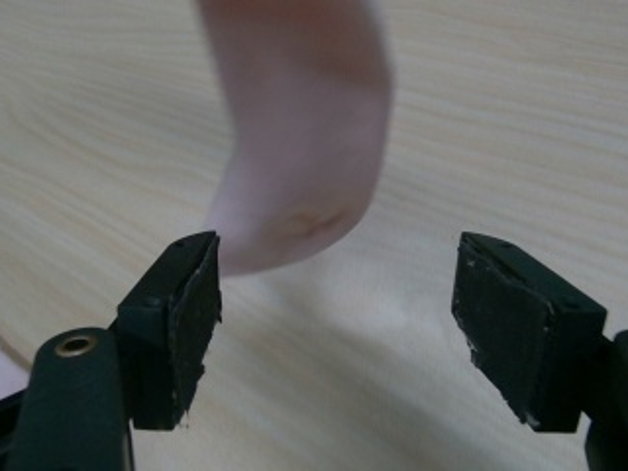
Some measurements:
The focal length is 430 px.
Depth to the spot at pixel [81, 189], please.
=> approximately 8.8 inches
Which is further into the scene, the spot at pixel [503, 138] or the spot at pixel [585, 364]?
=> the spot at pixel [503, 138]
The spot at pixel [538, 101] — depth?
=> approximately 8.4 inches
Check whether the spot at pixel [581, 397] lies at a greater depth than the spot at pixel [542, 83]. Return a boolean.
=> false
I want to know how far the spot at pixel [146, 332] is from the camera.
=> approximately 2.6 inches
Give the 3D distance separating the spot at pixel [503, 138] and the spot at pixel [585, 364].
=> approximately 6.1 inches
